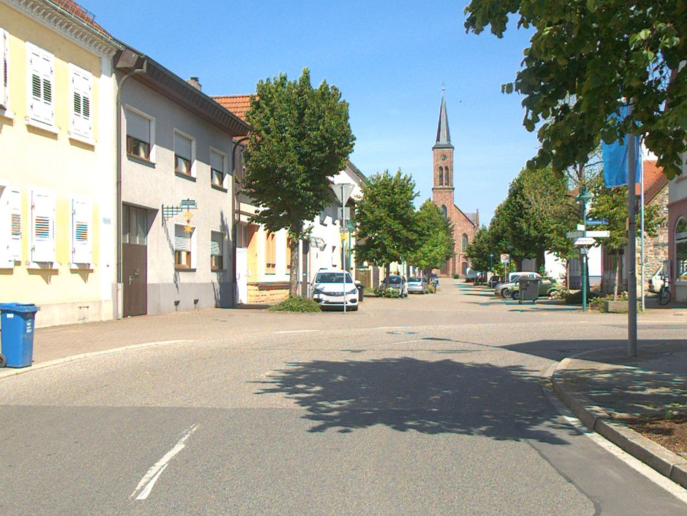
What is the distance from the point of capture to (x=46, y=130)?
20.5 m

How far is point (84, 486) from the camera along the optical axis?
6267 millimetres

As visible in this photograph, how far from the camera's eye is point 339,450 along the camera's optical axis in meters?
7.54

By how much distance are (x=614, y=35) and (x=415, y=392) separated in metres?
5.30

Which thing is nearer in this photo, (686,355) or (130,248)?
(686,355)

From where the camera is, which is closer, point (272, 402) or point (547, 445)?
point (547, 445)

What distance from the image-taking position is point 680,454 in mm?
6908

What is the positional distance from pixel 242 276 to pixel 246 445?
31483 mm

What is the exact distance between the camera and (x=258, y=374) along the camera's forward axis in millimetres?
12909

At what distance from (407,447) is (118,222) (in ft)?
59.4

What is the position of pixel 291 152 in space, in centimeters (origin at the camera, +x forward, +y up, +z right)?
(3005, 341, -176)

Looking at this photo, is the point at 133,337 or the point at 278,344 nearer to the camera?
the point at 278,344

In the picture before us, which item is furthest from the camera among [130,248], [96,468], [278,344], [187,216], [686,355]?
[187,216]

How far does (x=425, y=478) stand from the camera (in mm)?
6607

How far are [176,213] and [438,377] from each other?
1811 centimetres

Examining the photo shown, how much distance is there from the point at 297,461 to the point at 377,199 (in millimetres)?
54947

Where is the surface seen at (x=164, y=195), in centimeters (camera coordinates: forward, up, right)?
(2806, 191, -569)

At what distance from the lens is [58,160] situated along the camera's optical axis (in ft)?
69.7

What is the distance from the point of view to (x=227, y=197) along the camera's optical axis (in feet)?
115

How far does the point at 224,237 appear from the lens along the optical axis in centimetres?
3526

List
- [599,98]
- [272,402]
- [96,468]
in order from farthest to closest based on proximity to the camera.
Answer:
[272,402]
[599,98]
[96,468]

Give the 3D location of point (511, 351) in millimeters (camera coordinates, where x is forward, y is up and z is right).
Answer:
(16347, -1659, 3109)

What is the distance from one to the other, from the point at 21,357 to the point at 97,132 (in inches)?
452
